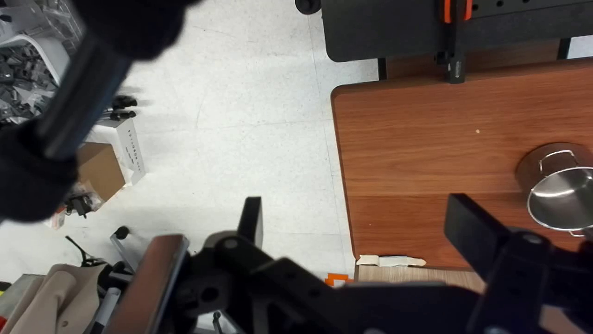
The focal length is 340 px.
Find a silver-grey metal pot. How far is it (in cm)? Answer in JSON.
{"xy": [554, 170], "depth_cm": 40.8}
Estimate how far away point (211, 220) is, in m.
1.896
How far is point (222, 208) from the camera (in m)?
1.828
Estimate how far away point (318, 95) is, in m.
1.333
